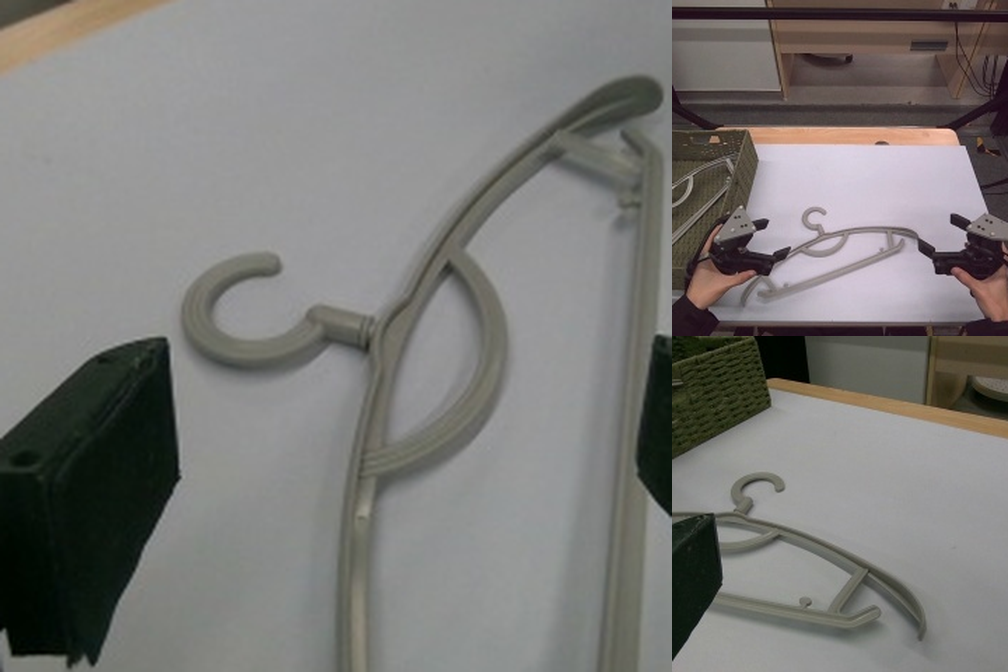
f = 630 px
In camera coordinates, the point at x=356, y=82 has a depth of 38 centimetres.
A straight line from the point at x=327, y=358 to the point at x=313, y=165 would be 12 centimetres long.
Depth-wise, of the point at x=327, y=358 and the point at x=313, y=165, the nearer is the point at x=327, y=358.
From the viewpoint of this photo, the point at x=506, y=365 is 25 centimetres away.
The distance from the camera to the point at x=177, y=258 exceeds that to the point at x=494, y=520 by 8 centimetres.
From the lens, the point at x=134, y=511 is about 8 centimetres away.
